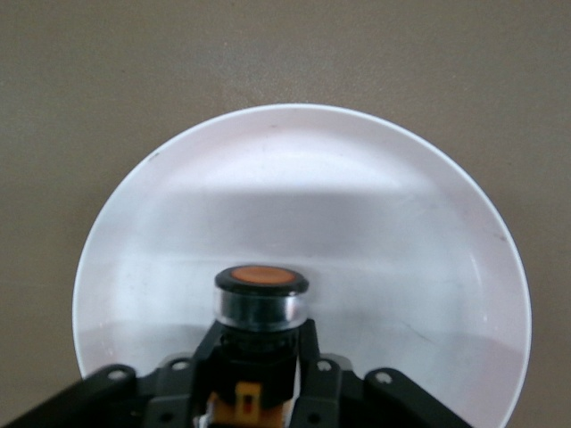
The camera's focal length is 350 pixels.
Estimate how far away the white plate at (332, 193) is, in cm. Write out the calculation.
True size ≈ 16.8 cm
Edge pixels: (93, 225), (525, 283)
Size in the image = √((525 − 93)² + (283 − 225)²) = 436 px
Depth = focal length × true size ÷ size in the image = 350 × 16.8 ÷ 436 = 13.5 cm
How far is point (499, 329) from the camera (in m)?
0.14
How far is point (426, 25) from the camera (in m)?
0.14
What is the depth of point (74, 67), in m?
0.15
